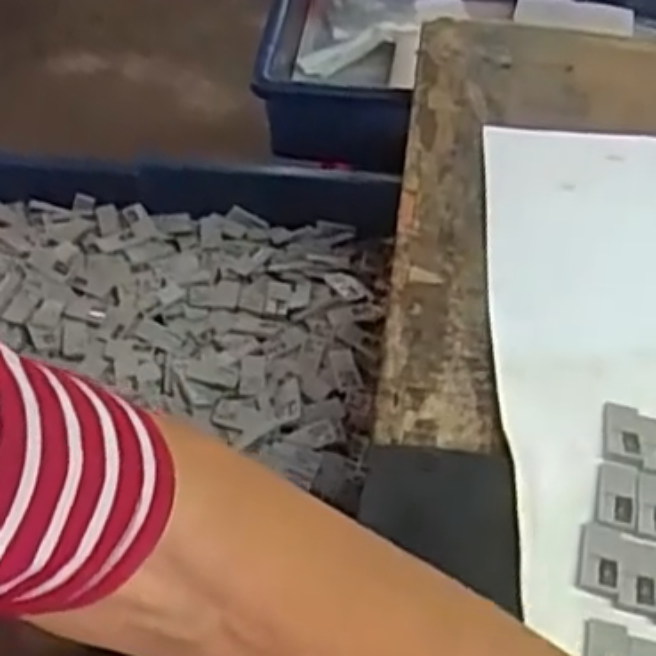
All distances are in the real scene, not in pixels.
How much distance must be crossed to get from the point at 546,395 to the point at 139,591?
21.4 centimetres

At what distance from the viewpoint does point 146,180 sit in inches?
27.93

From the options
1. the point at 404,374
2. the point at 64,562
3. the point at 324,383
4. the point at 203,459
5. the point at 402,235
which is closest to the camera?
the point at 64,562

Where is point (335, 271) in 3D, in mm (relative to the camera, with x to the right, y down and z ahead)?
(4, -38, 678)

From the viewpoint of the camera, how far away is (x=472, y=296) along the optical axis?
1.537 feet

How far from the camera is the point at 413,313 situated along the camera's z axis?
458mm

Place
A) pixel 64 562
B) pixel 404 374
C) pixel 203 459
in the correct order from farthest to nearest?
pixel 404 374
pixel 203 459
pixel 64 562

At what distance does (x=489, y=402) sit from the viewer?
1.397 feet

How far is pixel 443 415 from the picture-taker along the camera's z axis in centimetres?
42.0

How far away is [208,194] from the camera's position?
0.714m

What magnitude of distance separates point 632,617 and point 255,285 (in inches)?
14.29

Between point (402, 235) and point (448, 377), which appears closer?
point (448, 377)

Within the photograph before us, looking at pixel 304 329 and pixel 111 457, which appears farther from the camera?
pixel 304 329

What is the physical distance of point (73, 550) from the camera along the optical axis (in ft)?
0.806

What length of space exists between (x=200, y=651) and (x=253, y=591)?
0.028 metres

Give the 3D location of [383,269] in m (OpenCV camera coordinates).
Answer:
(0.036, -0.039, 0.684)

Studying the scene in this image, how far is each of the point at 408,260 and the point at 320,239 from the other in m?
0.226

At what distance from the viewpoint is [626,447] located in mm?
407

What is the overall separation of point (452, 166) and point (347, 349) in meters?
0.130

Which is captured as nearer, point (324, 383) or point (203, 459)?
point (203, 459)

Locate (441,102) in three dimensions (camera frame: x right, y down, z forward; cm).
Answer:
(6.5, -13.0, 58.9)

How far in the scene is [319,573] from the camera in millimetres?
272

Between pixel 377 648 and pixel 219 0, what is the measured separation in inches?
89.57
